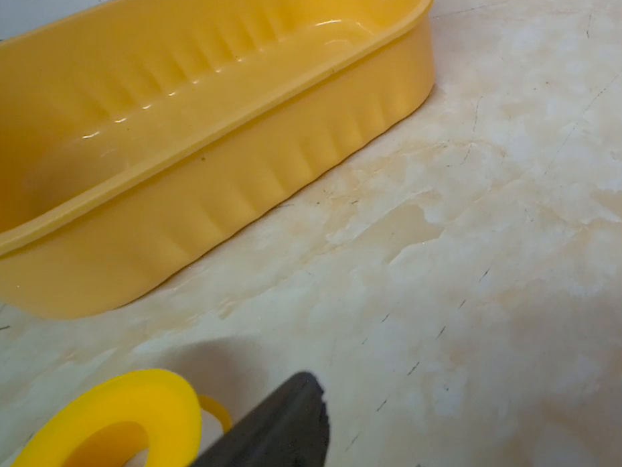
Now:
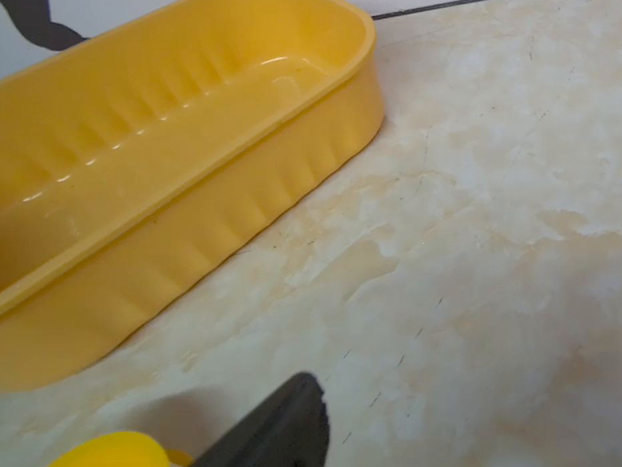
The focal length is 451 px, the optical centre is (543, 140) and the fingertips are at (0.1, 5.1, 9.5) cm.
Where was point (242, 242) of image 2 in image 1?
[287, 195]
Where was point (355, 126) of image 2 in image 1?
[405, 88]
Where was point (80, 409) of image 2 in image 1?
[119, 344]
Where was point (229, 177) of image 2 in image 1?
[278, 124]
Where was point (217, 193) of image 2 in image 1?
[265, 140]
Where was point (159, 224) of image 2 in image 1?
[207, 164]
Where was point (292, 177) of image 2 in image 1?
[340, 133]
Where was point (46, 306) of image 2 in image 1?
[92, 234]
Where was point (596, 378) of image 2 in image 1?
out of view
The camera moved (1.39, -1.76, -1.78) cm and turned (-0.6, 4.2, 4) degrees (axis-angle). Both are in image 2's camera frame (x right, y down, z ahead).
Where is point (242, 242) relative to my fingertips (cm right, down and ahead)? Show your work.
Same point in image 1: (287, 195)
Lens distortion: small, but non-square pixels can throw off triangulation
Depth: about 24.9 cm
Right of the camera: about -16.7 cm
Down from the camera: about 5.3 cm
From the fingertips = (right, down, depth) - fingertips = (-16.7, 5.3, 24.9) - (0.1, 5.1, 9.5) = (-16.8, 0.2, 15.4) cm
Would closing now pinch that exact spot? no
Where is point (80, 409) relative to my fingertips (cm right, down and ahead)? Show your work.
Same point in image 1: (119, 344)
Lens distortion: small, but non-square pixels can throw off triangulation
Depth: about 20.1 cm
Right of the camera: about -20.7 cm
Down from the camera: about 11.2 cm
From the fingertips = (right, down, depth) - fingertips = (-20.7, 11.2, 20.1) - (0.1, 5.1, 9.5) = (-20.8, 6.1, 10.6) cm
Would closing now pinch that exact spot? no
